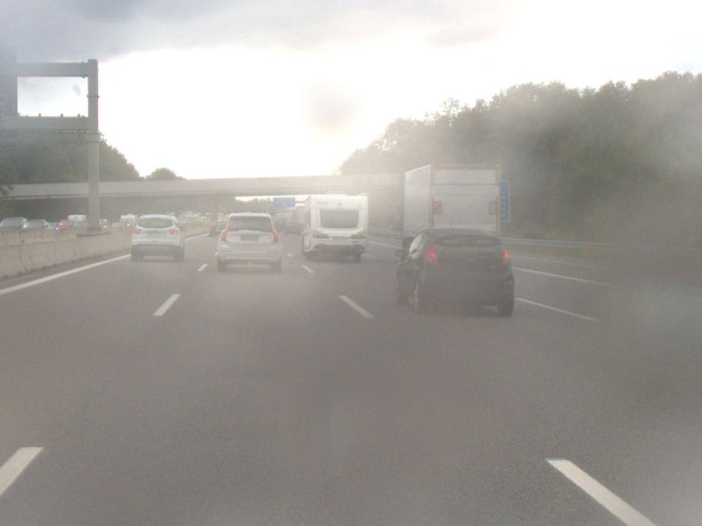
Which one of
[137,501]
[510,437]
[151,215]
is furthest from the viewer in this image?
[151,215]

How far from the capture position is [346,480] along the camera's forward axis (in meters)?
7.32

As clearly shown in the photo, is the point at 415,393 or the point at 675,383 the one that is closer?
the point at 415,393

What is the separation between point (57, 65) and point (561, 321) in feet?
173

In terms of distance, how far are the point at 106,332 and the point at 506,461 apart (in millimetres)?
9705

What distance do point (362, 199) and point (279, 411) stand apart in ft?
123

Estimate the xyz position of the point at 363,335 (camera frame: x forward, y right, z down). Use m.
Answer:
(17.02, 0.16, 0.94)

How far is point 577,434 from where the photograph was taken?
935cm

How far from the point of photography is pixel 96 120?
67.9 meters

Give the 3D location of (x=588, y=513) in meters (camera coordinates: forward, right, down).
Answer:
(6.72, 1.26, 1.28)

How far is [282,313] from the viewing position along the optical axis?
20712 mm

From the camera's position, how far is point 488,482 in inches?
294

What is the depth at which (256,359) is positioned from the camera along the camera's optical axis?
13.8 metres

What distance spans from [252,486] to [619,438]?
3.17 metres

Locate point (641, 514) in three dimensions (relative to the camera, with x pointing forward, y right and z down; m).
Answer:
(6.70, 1.54, 1.28)

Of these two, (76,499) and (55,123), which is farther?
(55,123)

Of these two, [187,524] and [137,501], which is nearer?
[187,524]

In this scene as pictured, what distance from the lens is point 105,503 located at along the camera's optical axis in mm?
6575

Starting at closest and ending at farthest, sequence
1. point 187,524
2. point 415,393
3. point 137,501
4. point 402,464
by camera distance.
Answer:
point 187,524
point 137,501
point 402,464
point 415,393

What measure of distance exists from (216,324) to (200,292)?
8058 mm

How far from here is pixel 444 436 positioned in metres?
9.09

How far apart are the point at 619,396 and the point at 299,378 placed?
305cm

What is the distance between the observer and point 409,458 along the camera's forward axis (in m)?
8.06
